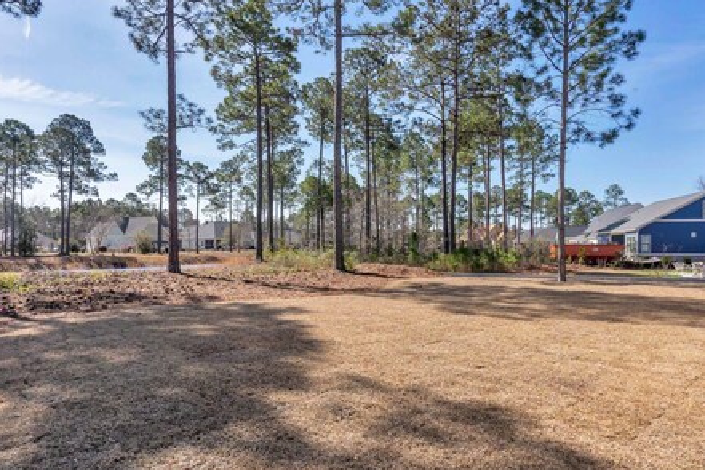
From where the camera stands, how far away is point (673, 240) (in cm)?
3195

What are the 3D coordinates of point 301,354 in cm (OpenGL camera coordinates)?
(-52, -122, -450)

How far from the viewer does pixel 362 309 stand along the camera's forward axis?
7.34m

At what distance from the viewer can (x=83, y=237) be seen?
50922 mm

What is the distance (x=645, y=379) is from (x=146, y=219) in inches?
2691

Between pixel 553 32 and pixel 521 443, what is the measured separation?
13001 millimetres

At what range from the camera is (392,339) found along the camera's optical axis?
16.8 feet

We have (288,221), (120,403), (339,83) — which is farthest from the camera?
(288,221)

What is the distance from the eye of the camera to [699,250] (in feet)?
103

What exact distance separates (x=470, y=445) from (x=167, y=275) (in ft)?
33.1

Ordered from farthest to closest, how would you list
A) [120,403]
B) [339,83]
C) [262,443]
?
[339,83] > [120,403] > [262,443]

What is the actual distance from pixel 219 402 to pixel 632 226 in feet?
126

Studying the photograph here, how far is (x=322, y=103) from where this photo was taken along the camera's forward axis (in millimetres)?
23894

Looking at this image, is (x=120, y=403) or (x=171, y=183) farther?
(x=171, y=183)

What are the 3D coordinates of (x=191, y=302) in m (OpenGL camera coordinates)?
(-2.95, -1.24, -8.07)

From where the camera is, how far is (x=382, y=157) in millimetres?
28107

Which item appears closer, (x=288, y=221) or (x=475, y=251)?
(x=475, y=251)

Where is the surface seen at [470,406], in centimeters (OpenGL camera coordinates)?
(84, -121, -312)

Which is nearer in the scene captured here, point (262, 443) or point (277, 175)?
point (262, 443)

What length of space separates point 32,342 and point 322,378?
11.3 ft

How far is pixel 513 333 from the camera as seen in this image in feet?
18.1

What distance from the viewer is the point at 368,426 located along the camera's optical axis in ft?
9.13

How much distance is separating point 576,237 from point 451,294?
156 ft
